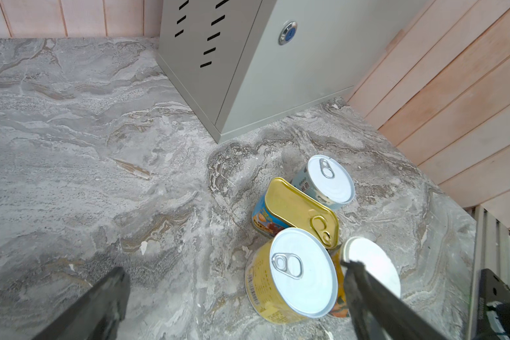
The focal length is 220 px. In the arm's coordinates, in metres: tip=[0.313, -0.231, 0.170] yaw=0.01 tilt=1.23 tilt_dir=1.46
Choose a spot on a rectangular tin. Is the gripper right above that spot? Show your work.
Rectangular tin: at (297, 206)
Where the gripper would land: (179, 327)
Offset right in the image ≈ 0.123 m
Offset up in the image ≈ 0.112 m
Image right, in the arm's axes = (cos(yaw), sin(yaw)) = (cos(0.01), sin(0.01)) = (1.000, 0.010)
Image up, in the arm's axes = (-sin(yaw), cos(yaw)) = (-0.010, 1.000)
Move = offset right * image right + offset up * image up = 0.123 * (1.000, 0.010) + 0.112 * (-0.010, 1.000) = (0.122, 0.113) m
Target = tip + move = (0.313, -0.231) + (0.122, 0.113) = (0.435, -0.118) m
Distance to move = sqrt(0.122^2 + 0.113^2) = 0.166 m
Lined up (within 0.02 m)? 0.166 >= 0.02, so no
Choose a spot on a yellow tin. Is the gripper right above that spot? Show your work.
Yellow tin: at (297, 274)
Where the gripper would land: (179, 327)
Offset right in the image ≈ 0.099 m
Offset up in the image ≈ 0.035 m
Image right, in the arm's axes = (cos(yaw), sin(yaw)) = (cos(0.01), sin(0.01)) = (1.000, 0.010)
Image up, in the arm's axes = (-sin(yaw), cos(yaw)) = (-0.010, 1.000)
Move = offset right * image right + offset up * image up = 0.099 * (1.000, 0.010) + 0.035 * (-0.010, 1.000) = (0.099, 0.036) m
Target = tip + move = (0.313, -0.231) + (0.099, 0.036) = (0.412, -0.195) m
Distance to move = sqrt(0.099^2 + 0.036^2) = 0.105 m
Lined up (within 0.02 m)? 0.105 >= 0.02, so no
